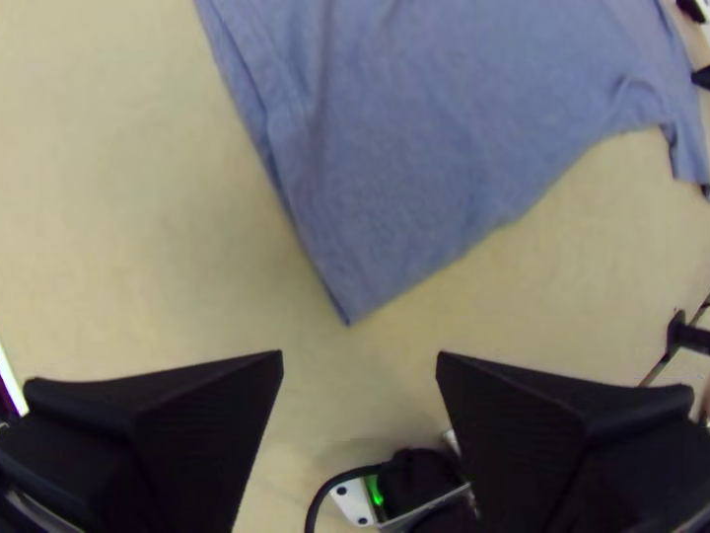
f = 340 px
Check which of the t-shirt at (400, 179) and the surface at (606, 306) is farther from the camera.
surface at (606, 306)
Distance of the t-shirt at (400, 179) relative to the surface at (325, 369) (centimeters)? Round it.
12
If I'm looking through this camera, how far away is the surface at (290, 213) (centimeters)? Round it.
18
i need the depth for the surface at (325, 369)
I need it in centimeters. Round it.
19
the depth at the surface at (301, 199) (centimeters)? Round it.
18
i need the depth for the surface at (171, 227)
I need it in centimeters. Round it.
17
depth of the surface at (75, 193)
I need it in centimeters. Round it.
16
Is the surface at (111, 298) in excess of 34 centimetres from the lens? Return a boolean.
false
